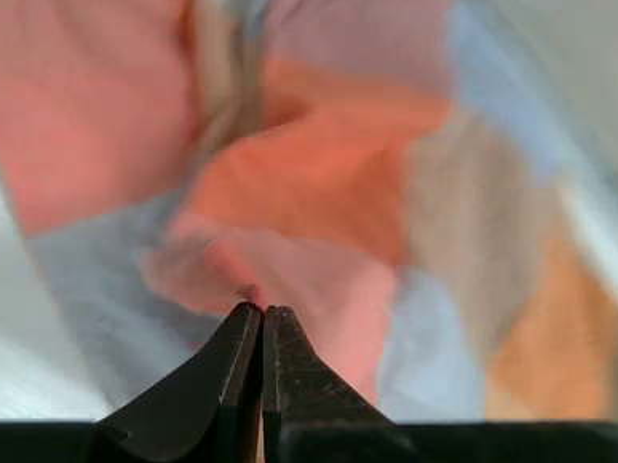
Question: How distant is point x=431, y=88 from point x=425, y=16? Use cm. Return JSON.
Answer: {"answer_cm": 3.8}

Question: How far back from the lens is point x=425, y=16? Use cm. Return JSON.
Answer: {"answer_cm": 33.9}

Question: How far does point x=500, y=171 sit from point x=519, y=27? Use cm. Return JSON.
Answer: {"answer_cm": 9.0}

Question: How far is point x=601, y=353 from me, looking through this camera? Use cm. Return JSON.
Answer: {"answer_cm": 39.7}

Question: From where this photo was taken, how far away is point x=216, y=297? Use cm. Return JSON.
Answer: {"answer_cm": 26.3}

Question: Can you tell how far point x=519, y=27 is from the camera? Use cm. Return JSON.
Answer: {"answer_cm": 38.1}

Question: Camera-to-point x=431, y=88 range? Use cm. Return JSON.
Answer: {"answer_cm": 34.0}

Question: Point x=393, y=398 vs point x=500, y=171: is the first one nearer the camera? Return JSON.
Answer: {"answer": true}

